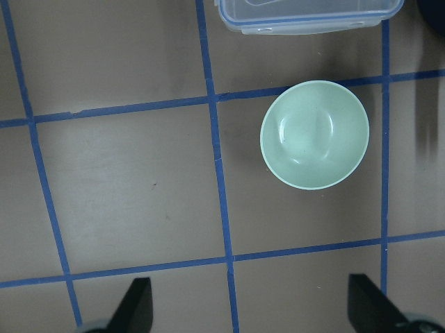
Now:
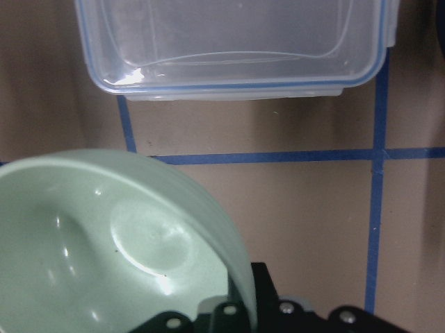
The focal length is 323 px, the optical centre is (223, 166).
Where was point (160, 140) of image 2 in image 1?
[233, 79]
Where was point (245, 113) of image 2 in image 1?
[298, 55]
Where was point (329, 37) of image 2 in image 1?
[353, 1]
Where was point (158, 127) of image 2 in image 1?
[232, 69]
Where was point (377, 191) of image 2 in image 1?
[386, 105]
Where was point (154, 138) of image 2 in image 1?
[229, 78]
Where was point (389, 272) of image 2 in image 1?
[396, 164]
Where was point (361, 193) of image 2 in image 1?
[376, 107]
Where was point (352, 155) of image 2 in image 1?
[369, 80]
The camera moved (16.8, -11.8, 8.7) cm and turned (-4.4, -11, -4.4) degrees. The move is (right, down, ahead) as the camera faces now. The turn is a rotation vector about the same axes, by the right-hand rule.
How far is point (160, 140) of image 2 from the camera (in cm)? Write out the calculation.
In image 1: (233, 79)
Lens distortion: small
With the camera's turn undone = (233, 79) rotated by (4.4, 11, 4.4) degrees = (305, 52)
Parallax in x = 305 - 160 = 145 px
Pixels from centre = 305 - 223 = 82 px
Depth = (focal length × move right - pixels from centre × move ahead) / parallax = (323 × 16.8 - 82 × 8.7) / 145 = (5426.4 - 713.4) / 145 = 4713 / 145 = 32.5 cm
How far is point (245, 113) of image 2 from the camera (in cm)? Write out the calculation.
In image 1: (298, 55)
Lens distortion: small
With the camera's turn undone = (298, 55) rotated by (4.4, 11, 4.4) degrees = (381, 27)
Parallax in x = 381 - 245 = 136 px
Pixels from centre = 381 - 223 = 158 px
Depth = (focal length × move right - pixels from centre × move ahead) / parallax = (323 × 16.8 - 158 × 8.7) / 136 = (5426.4 - 1374.6) / 136 = 4051.8 / 136 = 29.8 cm
